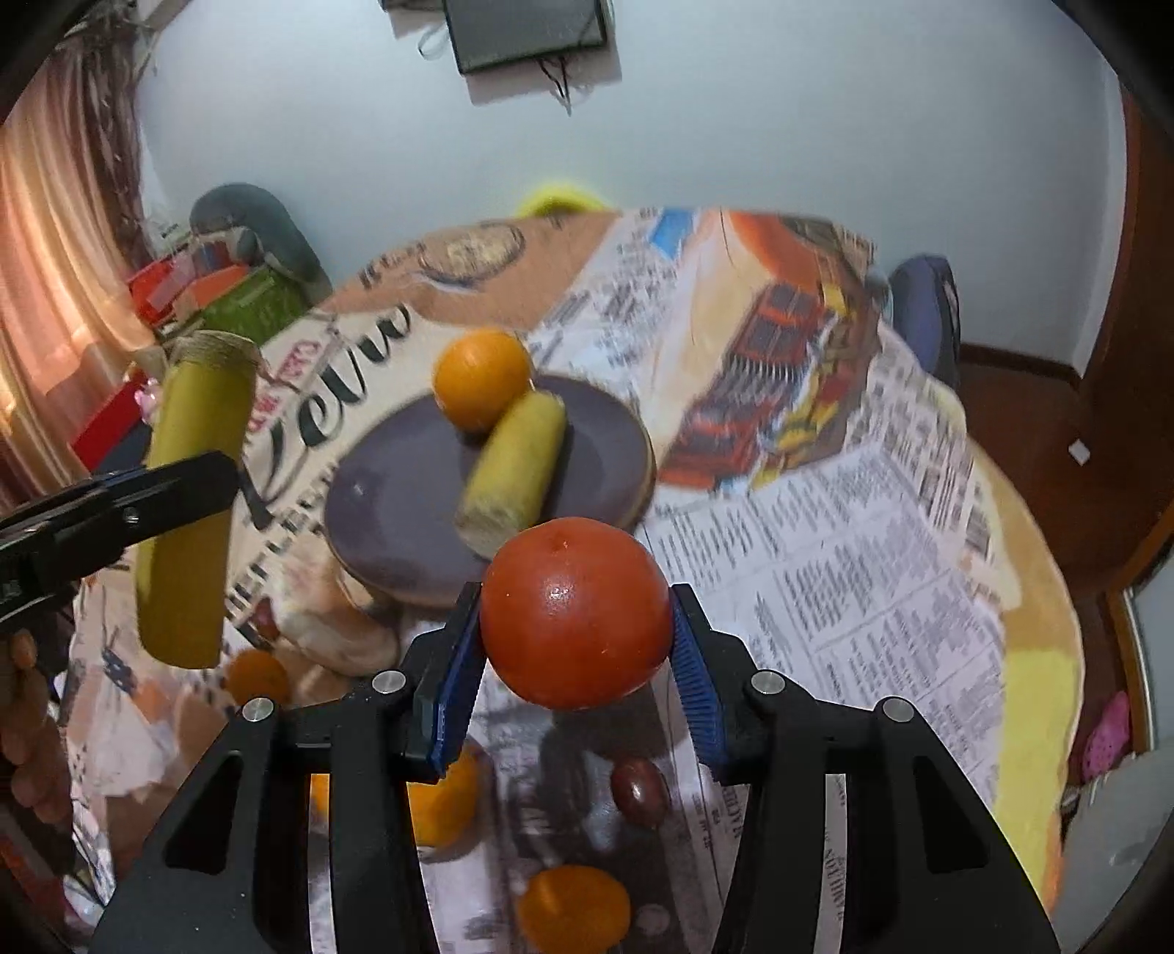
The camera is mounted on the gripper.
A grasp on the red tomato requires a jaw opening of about 1.7 inches.
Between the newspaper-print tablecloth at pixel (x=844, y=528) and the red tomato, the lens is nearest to the red tomato.
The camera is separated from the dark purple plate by 10.2 inches.
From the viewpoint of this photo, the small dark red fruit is 5.4 inches away.
